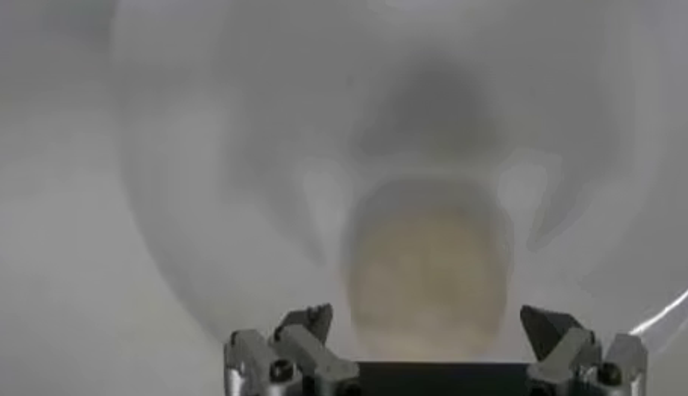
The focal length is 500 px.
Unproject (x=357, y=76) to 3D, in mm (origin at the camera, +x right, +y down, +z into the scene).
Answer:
(7, -62, 252)

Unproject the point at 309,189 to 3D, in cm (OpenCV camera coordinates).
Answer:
(-1.7, -0.4, 25.9)

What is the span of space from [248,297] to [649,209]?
0.725ft

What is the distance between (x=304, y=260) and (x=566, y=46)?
0.18 m

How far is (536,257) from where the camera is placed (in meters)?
0.26

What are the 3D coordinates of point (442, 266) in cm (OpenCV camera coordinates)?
(5.3, 3.7, 26.2)

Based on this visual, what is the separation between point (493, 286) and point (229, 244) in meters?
0.14

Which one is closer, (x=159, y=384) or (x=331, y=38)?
(x=331, y=38)

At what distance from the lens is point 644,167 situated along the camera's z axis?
25.1cm

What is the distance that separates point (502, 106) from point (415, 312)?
0.12 metres

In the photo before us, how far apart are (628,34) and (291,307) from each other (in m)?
0.23

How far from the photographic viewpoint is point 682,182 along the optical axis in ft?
0.82

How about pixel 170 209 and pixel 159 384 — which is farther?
pixel 159 384

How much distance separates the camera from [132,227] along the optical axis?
0.27 meters

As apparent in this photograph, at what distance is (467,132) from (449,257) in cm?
6.7

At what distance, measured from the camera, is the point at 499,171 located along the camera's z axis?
0.841ft

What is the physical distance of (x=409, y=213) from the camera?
260 mm

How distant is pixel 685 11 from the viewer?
9.19 inches

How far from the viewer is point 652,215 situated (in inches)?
9.99

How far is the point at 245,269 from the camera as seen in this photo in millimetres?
262
